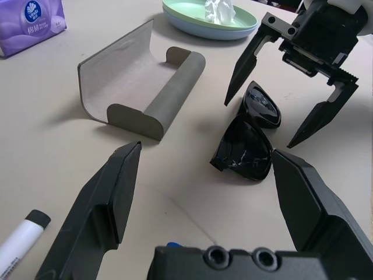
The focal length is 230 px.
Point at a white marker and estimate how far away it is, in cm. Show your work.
Location: (21, 239)
Opposite edges: (9, 236), (28, 250)
Apparent size = sqrt((28 - 9)^2 + (250 - 236)^2) = 24 px
Real size: about 1.4 cm
Depth = focal length * real size / apparent size = 230 * 1.4 / 24 = 13.4 cm
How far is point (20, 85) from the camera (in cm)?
25.0
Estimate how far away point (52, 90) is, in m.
0.252
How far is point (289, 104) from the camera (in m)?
0.305
